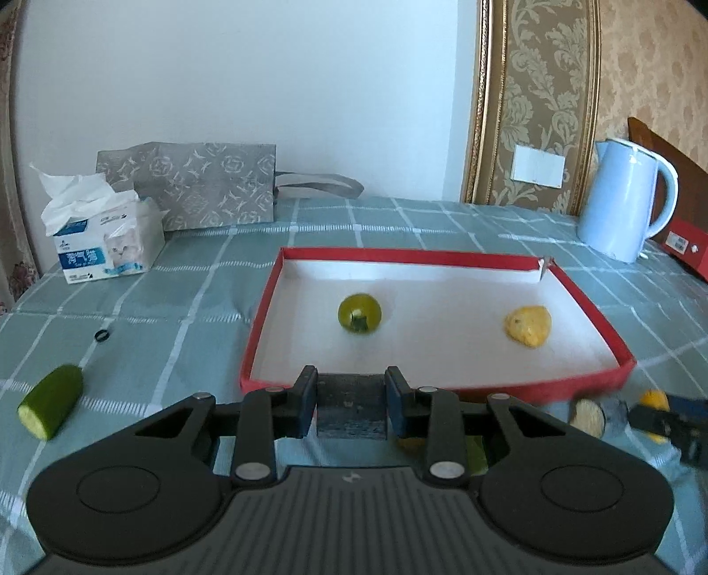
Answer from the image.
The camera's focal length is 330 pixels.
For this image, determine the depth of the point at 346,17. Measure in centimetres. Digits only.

55.7

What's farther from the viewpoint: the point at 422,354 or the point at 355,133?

point at 355,133

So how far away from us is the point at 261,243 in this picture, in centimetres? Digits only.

42.7

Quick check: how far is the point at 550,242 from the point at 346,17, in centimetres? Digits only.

65.4

